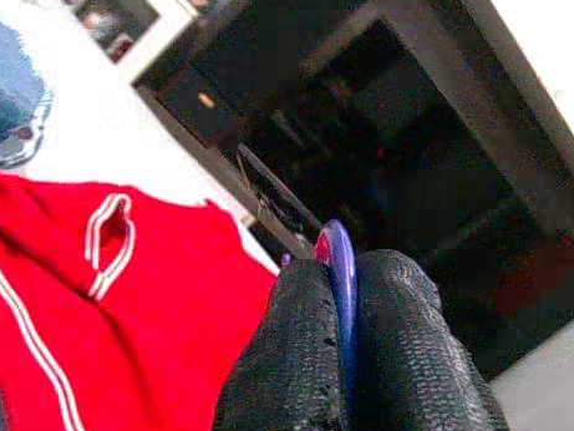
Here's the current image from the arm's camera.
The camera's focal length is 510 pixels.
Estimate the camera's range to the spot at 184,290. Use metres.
0.463 metres.

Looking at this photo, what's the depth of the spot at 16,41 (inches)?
25.4 inches.

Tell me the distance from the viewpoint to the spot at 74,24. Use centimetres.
95.4 centimetres.

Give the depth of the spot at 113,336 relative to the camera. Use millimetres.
344 millimetres.

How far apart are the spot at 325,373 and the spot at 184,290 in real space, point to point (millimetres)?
417 millimetres.

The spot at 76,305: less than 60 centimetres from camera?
Yes.

